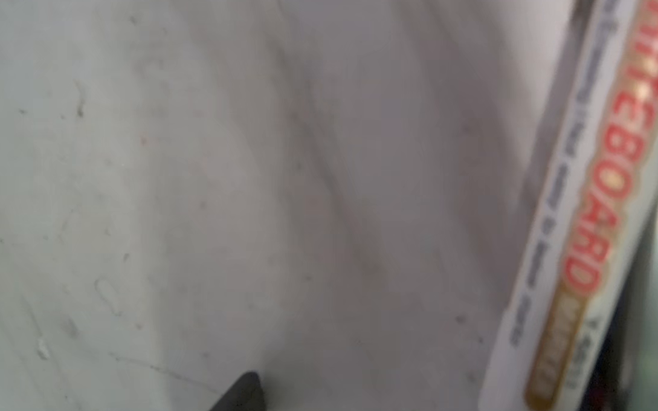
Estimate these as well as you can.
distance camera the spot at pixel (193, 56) 8.2 cm
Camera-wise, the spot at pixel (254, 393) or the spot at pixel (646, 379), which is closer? the spot at pixel (646, 379)
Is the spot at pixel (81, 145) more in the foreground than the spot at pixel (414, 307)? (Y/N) N
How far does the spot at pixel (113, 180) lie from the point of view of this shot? 10.4 cm
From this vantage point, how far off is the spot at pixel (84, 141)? 10.4 cm
